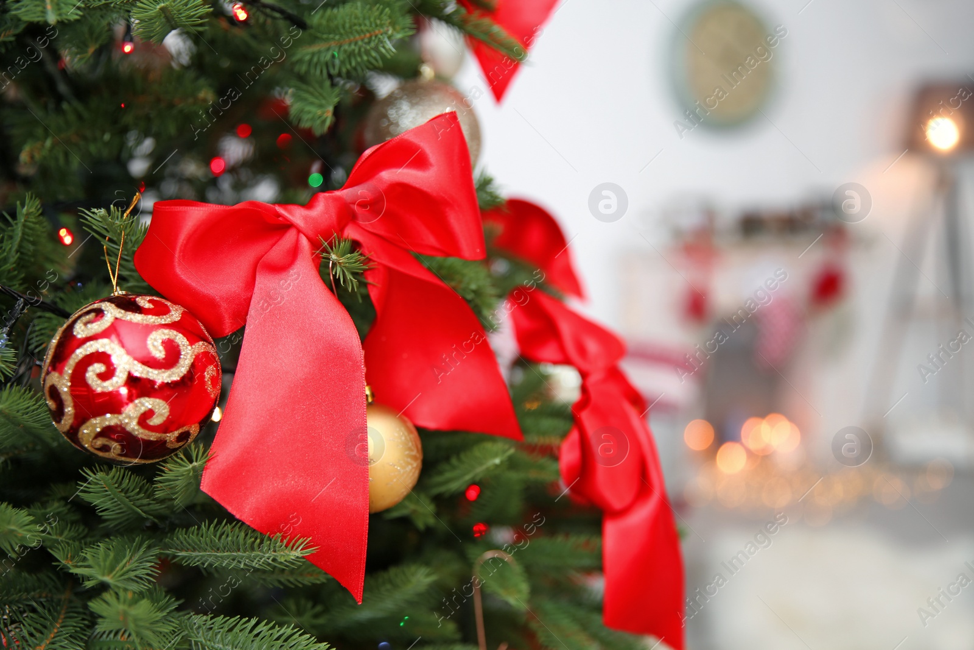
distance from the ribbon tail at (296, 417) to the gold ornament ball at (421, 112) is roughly 17 cm
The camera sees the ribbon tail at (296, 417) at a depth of 28 cm.
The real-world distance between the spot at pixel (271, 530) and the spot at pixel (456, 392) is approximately 10 cm.
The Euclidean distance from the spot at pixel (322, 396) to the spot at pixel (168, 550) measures 8 cm.
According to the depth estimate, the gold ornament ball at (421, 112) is 37 cm from the camera.
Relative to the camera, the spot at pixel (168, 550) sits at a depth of 27 cm.
